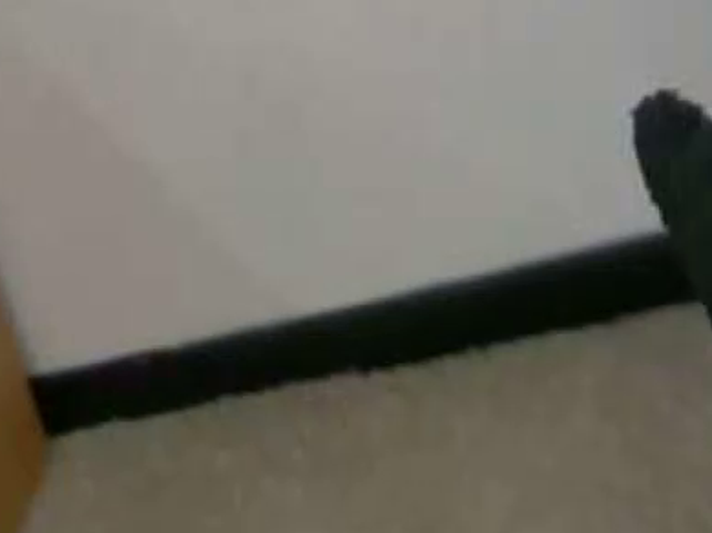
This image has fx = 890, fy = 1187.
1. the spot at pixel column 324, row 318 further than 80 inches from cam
No.
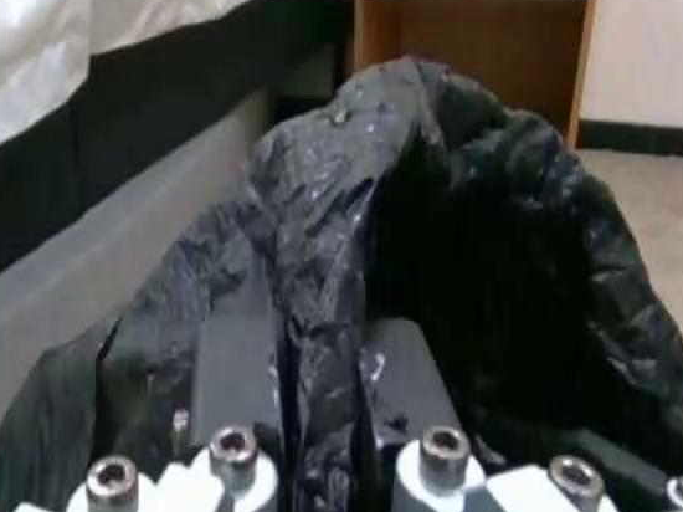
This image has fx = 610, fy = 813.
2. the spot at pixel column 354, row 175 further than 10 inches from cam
No.
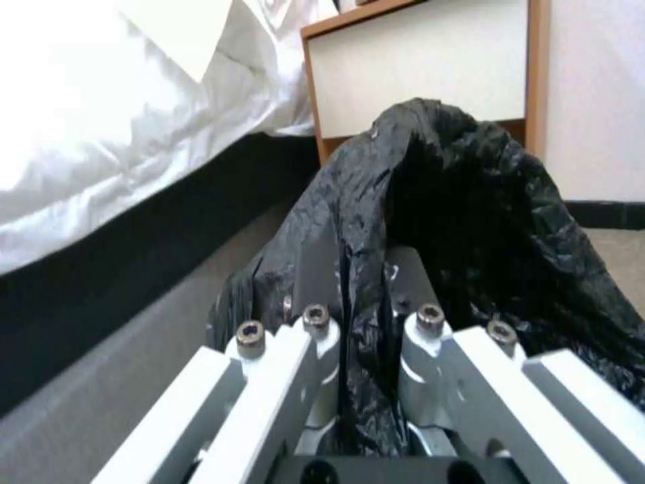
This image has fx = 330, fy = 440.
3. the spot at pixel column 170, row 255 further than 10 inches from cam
Yes.
